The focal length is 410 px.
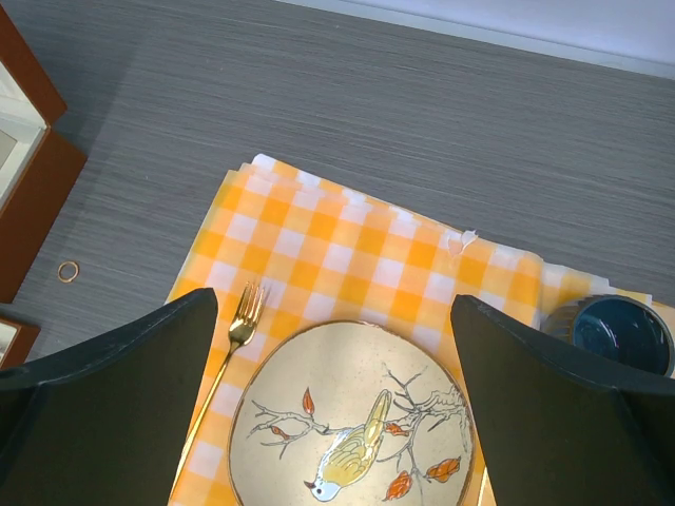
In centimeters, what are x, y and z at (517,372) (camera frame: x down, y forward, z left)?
(2.8, 9.6, -4.2)

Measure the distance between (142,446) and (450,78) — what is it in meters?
0.47

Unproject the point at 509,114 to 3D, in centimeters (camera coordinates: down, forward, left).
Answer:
(-14.9, 44.3, -18.4)

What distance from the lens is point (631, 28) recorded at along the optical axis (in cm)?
44.6

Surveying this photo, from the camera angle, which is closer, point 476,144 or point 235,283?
point 235,283

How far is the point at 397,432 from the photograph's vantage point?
1.140 ft

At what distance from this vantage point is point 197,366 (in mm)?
132

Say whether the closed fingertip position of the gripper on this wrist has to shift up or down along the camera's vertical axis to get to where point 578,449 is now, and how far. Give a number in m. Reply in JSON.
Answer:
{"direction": "down", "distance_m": 0.017}

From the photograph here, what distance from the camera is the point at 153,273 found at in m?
0.41

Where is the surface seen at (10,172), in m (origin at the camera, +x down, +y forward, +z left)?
(-0.088, 0.449, 0.362)

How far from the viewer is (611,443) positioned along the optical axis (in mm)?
63

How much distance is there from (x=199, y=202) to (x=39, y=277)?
0.583 feet

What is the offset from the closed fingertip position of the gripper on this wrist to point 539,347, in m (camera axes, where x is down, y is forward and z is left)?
(0.003, -0.058, -0.048)

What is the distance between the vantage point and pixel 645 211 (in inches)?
15.96

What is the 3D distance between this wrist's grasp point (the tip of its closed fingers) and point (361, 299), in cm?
23.8

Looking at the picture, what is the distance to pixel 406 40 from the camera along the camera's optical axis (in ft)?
1.57

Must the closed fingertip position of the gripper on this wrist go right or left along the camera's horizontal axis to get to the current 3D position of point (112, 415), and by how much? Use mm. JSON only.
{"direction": "left", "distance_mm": 43}

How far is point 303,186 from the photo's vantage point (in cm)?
42.5

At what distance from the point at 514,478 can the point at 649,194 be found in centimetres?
42.8

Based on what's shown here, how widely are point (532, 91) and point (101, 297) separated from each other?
502 mm

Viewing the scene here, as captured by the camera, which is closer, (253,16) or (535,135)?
(535,135)

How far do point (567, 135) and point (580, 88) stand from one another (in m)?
0.06

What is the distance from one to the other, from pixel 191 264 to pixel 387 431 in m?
0.24

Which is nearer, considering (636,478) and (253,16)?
(636,478)

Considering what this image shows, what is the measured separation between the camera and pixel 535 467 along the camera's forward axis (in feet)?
0.29

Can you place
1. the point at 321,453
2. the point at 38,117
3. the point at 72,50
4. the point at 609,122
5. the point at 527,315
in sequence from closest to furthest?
1. the point at 321,453
2. the point at 527,315
3. the point at 38,117
4. the point at 609,122
5. the point at 72,50

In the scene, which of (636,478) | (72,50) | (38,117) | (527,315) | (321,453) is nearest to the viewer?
(636,478)
